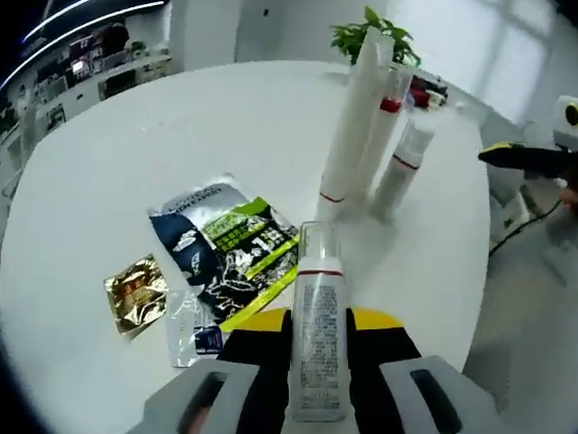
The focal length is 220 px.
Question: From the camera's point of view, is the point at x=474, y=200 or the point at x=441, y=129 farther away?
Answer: the point at x=441, y=129

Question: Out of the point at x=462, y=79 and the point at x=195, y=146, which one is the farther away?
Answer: the point at x=462, y=79

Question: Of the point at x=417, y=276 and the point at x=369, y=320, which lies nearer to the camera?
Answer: the point at x=369, y=320

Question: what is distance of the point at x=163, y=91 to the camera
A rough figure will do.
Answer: 21 inches

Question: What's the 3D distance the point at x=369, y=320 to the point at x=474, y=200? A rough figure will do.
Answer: 16 inches

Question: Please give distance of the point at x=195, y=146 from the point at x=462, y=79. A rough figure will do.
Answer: 88 inches

